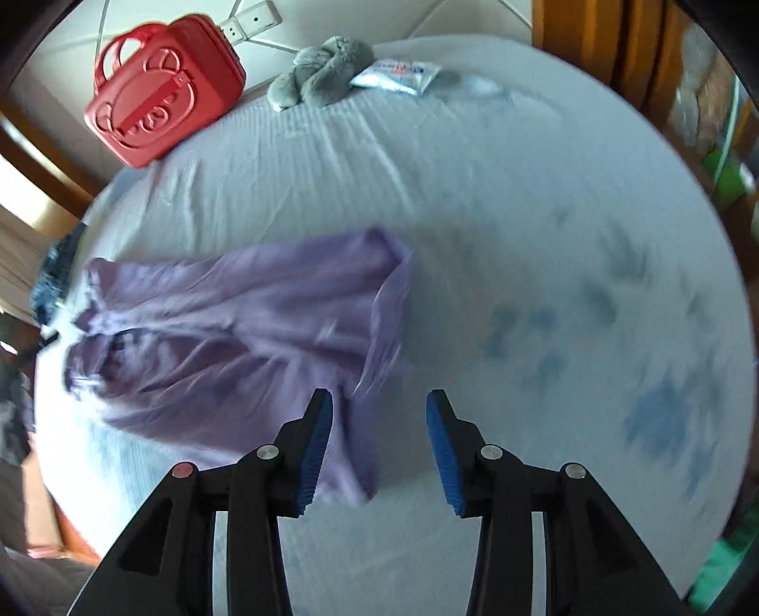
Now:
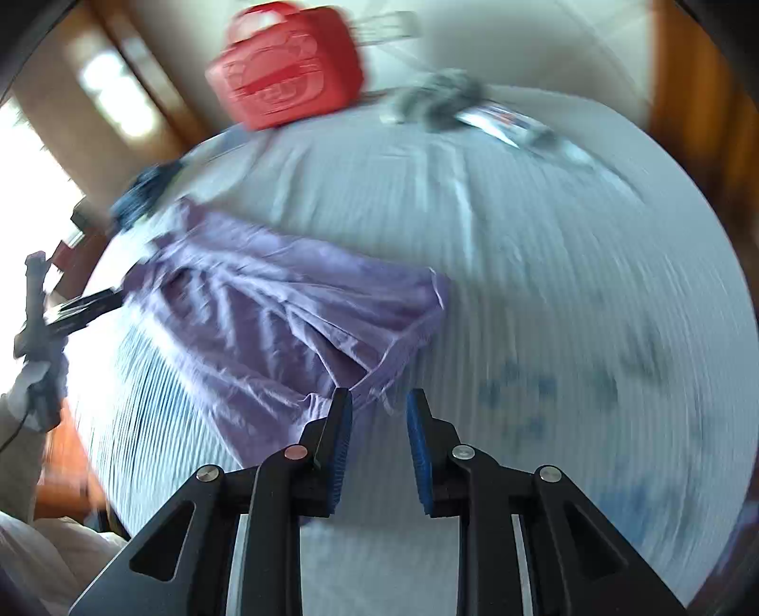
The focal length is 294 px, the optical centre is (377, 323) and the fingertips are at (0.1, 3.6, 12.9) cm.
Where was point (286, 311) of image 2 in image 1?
[235, 335]
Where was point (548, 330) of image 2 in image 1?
[525, 263]
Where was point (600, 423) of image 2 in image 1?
[611, 336]
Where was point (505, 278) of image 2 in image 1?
[459, 224]
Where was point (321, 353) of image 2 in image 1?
[299, 359]
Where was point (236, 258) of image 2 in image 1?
[160, 303]
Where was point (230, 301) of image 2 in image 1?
[175, 350]
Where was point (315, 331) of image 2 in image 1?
[280, 340]
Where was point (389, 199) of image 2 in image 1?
[305, 182]
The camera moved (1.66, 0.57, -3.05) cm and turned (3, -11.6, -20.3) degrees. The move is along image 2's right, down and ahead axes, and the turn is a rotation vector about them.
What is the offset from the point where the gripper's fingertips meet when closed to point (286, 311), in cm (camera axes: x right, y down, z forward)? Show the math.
Match in image 1: (235, 335)
Lens distortion: too large to triangulate
Depth by eye ≈ 23.2 cm
Right of the camera ≈ -7.4 cm
Down from the camera ≈ -1.0 cm
From the fingertips = (right, down, depth) − fingertips = (-7.4, -1.0, 23.2) − (0.1, 3.6, 12.9) = (-7.5, -4.6, 10.3) cm
Between the fingers? no
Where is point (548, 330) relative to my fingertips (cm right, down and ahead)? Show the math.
Match in image 1: (525, 263)
Lens distortion: large, but it has little effect on this depth
Without the rotation = (525, 263) rotated by (-3, 11.6, 20.3) degrees = (618, 345)
Shift in x = 618 − 548 = 70 px
Pixels from centre = 618 − 377 = 241 px
Depth = (focal length × move right − pixels from centre × move ahead) / shift = (294 × 1.66 − 241 × (-3.05)) / 70 = (488.04 − (-735.05)) / 70 = 1223.09 / 70 = 17.5 cm
Right of the camera ≈ 11.7 cm
Down from the camera ≈ 0.5 cm
From the fingertips = (right, down, depth) − fingertips = (11.7, 0.5, 17.5) − (0.1, 3.6, 12.9) = (11.6, -3.1, 4.6) cm
Between the fingers? no
